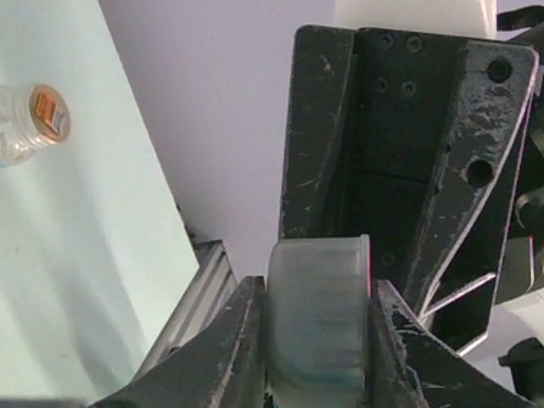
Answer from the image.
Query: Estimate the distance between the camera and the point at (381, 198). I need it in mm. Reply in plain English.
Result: In this image, the depth of the point at (381, 198) is roughly 221 millimeters.
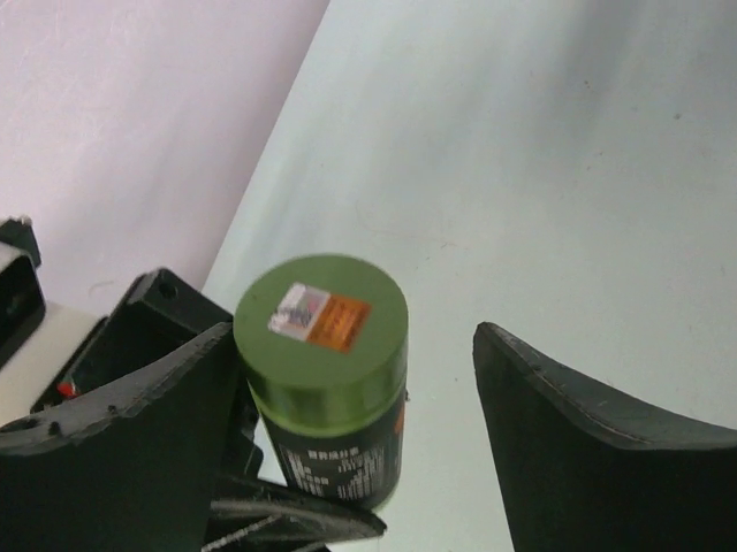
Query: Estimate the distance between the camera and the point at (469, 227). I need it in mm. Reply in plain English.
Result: In this image, the depth of the point at (469, 227) is roughly 471 millimeters.
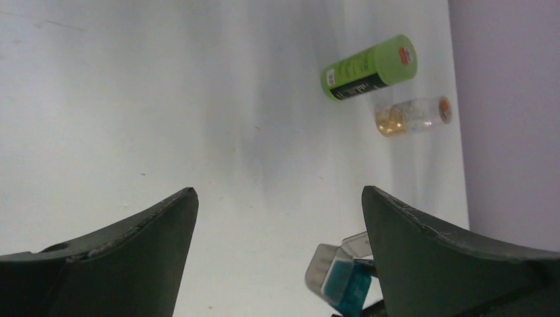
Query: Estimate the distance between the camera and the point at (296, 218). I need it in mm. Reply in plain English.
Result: In this image, the depth of the point at (296, 218) is roughly 332 millimeters.
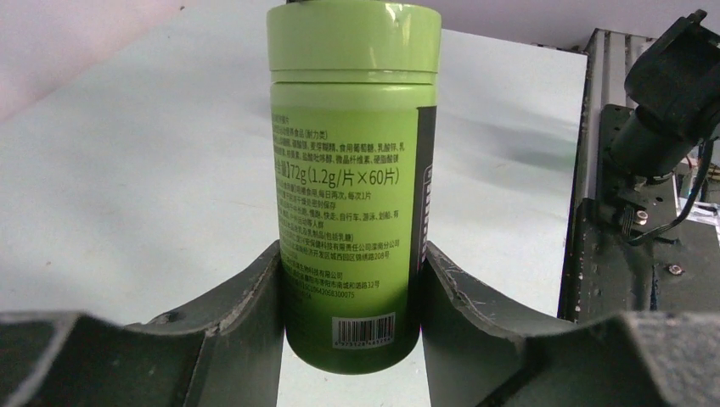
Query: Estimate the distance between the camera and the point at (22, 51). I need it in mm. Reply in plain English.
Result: In this image, the depth of the point at (22, 51) is roughly 499 millimeters.
